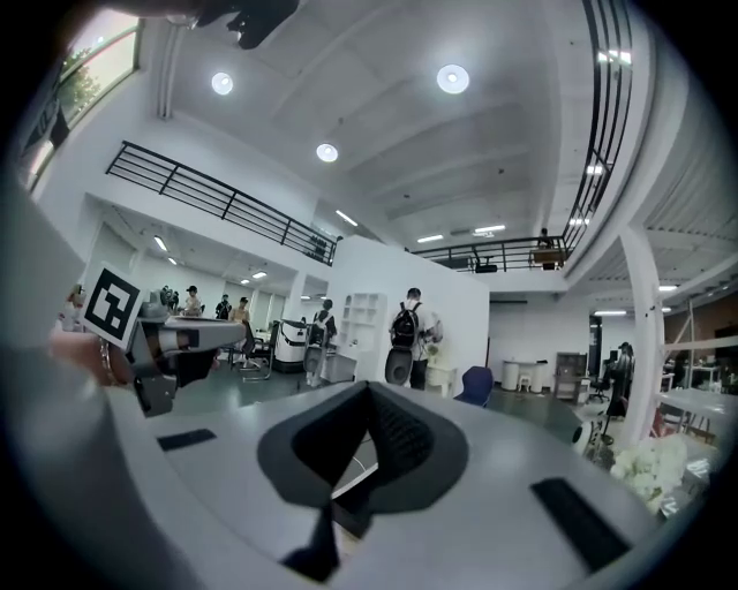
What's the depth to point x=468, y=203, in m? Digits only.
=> 5.51
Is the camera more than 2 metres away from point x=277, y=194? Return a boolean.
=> True
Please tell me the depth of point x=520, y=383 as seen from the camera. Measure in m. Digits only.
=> 3.44
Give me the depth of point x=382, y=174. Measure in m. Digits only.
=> 5.22
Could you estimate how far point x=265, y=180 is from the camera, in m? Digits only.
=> 3.78
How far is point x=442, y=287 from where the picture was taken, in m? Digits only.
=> 2.94
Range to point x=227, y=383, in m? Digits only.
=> 2.05
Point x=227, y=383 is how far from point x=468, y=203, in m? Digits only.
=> 8.27
